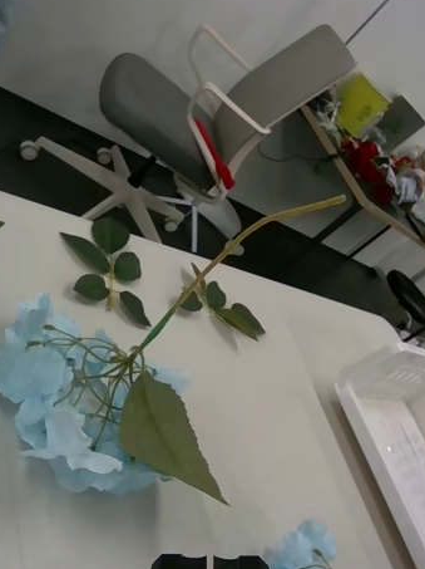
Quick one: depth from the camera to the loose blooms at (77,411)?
0.32 meters
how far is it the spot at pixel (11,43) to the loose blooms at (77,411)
1.92 meters
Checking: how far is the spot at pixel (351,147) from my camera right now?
2.13 meters
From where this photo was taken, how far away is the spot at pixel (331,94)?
2.36 meters
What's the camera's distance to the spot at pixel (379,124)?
2.60 meters
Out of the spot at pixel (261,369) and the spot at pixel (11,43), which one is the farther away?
the spot at pixel (11,43)
